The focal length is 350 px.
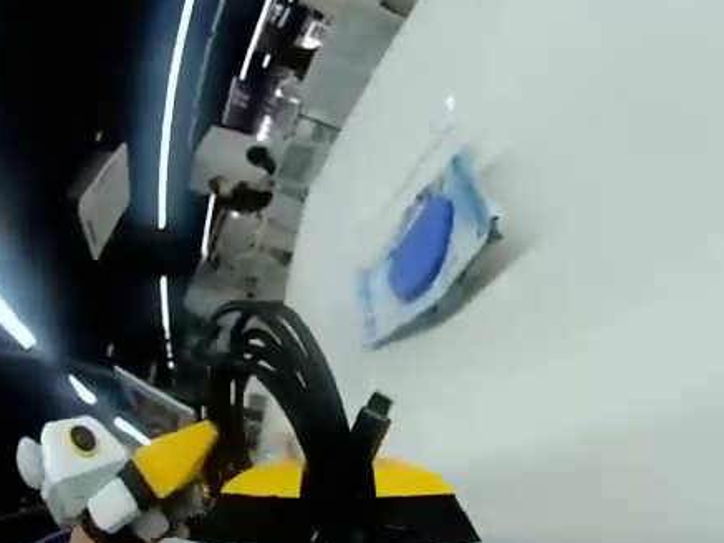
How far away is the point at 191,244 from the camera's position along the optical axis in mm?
5530

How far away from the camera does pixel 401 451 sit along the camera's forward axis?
10.20 inches

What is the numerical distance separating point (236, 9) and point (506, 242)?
5.94m

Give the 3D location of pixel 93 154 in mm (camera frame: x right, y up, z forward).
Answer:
(-2584, 1237, 2570)

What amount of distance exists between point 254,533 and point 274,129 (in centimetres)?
389.7

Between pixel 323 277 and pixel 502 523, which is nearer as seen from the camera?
pixel 502 523

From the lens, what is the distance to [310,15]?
8.639ft

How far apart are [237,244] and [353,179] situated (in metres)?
4.87

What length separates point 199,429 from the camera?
14.1 cm

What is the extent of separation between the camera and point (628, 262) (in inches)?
5.35

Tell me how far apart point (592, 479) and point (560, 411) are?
4.1cm

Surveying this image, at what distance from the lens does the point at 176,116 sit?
408.7 centimetres

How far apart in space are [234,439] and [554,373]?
16.8cm

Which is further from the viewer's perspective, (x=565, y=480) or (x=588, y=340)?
(x=588, y=340)

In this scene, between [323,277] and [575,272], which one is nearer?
[575,272]

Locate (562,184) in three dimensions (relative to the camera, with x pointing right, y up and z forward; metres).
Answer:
(0.128, 0.057, 0.193)

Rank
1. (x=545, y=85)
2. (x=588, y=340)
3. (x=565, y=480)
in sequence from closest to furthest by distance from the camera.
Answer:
(x=565, y=480) → (x=588, y=340) → (x=545, y=85)

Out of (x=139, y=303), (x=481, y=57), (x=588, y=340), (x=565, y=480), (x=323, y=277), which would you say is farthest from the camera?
(x=139, y=303)

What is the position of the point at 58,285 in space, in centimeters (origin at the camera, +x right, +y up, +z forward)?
(-336.7, -7.0, 283.9)

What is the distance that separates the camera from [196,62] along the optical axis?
395.8 cm

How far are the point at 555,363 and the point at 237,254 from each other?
5465 mm

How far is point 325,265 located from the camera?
691 millimetres

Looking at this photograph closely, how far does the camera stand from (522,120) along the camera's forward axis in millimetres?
244
